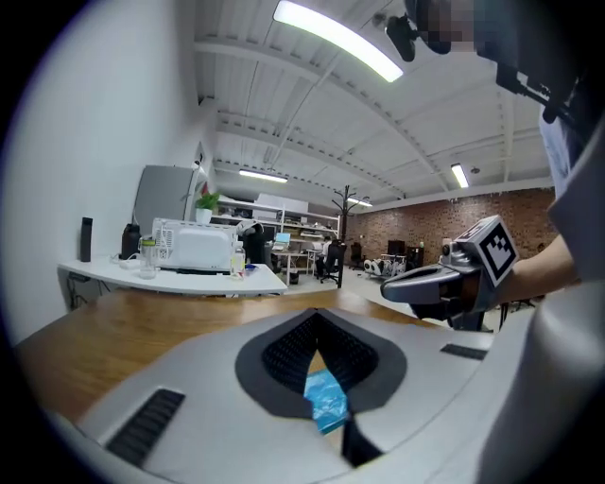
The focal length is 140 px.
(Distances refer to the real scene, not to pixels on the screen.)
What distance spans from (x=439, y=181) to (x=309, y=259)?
12.921 feet

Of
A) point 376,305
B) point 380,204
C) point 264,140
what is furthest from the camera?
point 380,204

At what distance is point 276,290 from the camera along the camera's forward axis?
572 mm

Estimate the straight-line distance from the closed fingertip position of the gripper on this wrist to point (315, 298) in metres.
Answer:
0.496

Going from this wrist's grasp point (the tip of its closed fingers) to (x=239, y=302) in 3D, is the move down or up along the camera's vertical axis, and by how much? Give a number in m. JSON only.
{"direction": "down", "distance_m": 0.179}

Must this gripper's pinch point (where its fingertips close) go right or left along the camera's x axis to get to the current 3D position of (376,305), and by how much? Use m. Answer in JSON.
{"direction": "right", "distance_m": 0.240}

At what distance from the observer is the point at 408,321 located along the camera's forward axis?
14.08 inches

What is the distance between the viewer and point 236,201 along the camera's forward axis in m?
3.282

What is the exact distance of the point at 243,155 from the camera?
111.58 inches

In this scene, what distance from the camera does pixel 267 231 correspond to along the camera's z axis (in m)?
3.236

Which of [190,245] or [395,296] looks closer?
[395,296]

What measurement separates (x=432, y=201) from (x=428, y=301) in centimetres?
483.7

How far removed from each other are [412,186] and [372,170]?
1.446 m

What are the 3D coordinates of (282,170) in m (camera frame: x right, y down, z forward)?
(-0.827, -1.778, 3.566)

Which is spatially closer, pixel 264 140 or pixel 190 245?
pixel 190 245

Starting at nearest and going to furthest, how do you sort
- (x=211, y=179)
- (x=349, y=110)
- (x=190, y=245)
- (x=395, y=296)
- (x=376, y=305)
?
(x=395, y=296), (x=376, y=305), (x=190, y=245), (x=349, y=110), (x=211, y=179)

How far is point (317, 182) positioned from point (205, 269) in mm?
4103

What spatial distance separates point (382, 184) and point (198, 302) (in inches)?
170.12

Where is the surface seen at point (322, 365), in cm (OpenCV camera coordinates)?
(1.8, 24.2, 21.3)

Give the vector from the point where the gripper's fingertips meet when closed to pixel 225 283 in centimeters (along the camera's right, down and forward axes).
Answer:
(-38.7, 14.8, 43.3)

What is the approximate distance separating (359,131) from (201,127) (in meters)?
2.346

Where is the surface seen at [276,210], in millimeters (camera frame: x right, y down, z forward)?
(-1010, -735, 3830)

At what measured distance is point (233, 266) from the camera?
1.934 feet

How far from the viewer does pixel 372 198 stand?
464.7cm

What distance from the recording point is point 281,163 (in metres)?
3.193

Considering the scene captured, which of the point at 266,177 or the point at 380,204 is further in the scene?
the point at 380,204

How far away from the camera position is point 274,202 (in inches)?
164.54
